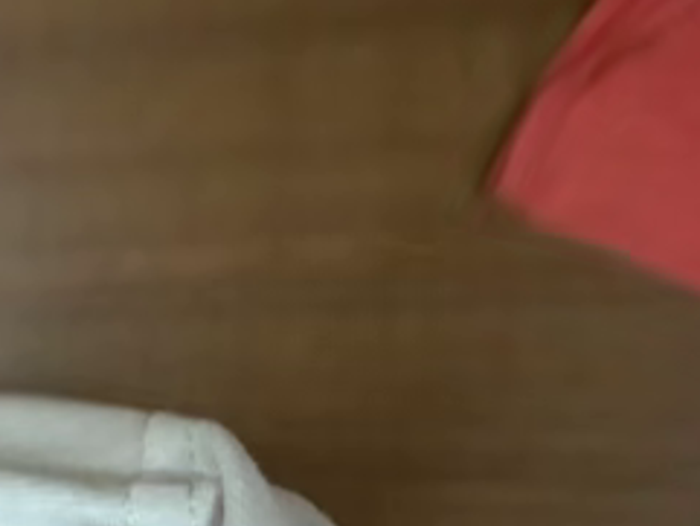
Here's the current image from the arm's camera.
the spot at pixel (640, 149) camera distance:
40 centimeters.
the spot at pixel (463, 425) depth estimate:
40 centimeters.
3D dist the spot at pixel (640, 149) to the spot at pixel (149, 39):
22 centimeters.
